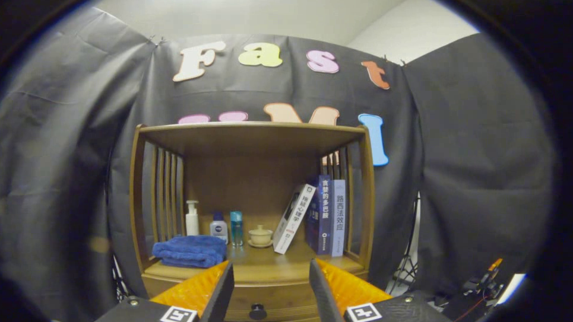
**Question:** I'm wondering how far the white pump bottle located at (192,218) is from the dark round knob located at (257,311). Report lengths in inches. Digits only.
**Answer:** 16.8

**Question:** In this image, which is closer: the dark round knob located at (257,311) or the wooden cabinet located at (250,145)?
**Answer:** dark round knob

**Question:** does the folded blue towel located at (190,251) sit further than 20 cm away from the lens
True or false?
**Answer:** True.

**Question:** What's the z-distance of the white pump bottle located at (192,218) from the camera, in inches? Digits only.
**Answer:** 22.9

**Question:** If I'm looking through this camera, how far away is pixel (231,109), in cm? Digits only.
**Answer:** 83.6

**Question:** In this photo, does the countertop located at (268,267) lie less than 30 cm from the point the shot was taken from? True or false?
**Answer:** False.

